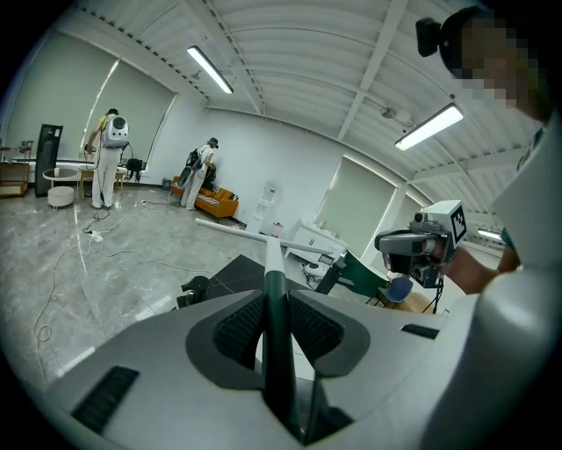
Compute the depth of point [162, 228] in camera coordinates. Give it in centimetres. 165.1 cm.
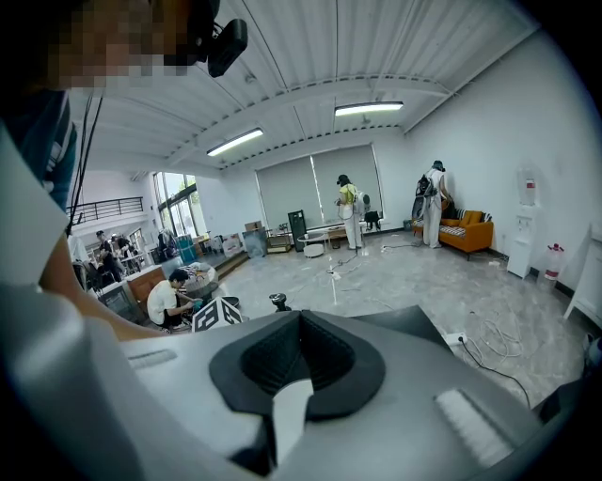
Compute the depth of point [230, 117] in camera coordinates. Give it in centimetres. 188.1 cm.
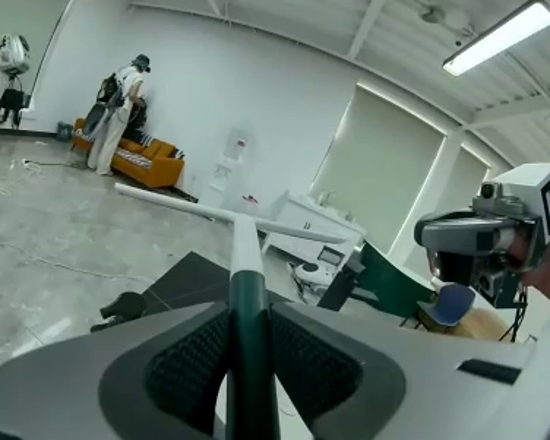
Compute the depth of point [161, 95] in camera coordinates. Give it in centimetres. 295.3 cm.
